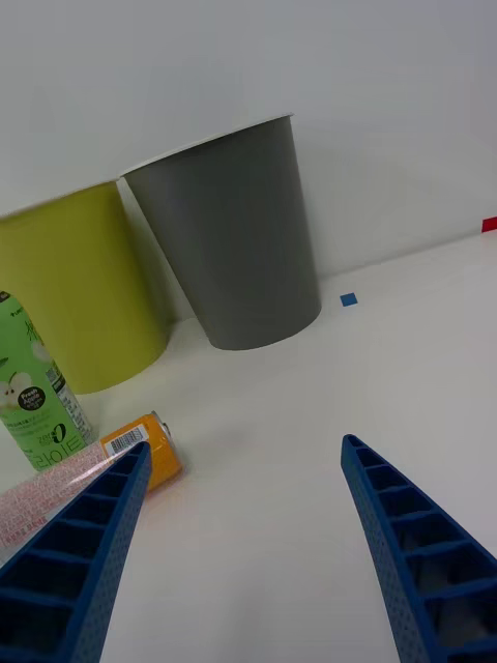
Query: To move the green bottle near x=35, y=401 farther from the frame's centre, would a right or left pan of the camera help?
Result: Right.
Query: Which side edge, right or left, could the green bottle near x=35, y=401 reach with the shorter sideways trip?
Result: Left.
